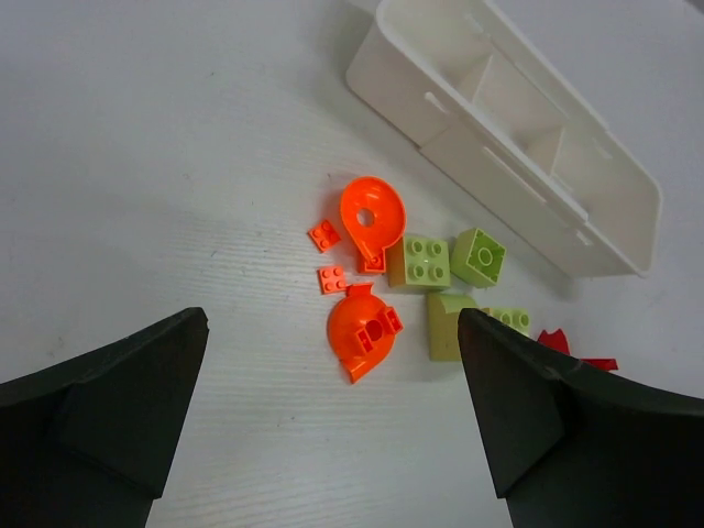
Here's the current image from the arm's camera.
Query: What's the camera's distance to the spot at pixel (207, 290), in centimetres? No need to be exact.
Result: About 23 centimetres
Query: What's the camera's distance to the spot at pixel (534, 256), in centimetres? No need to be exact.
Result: About 36 centimetres
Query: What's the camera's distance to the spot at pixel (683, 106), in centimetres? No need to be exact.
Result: About 57 centimetres
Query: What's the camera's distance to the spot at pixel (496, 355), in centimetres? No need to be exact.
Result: About 11 centimetres
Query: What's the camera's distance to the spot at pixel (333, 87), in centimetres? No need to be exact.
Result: About 30 centimetres
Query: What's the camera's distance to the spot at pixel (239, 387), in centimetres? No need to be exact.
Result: About 23 centimetres
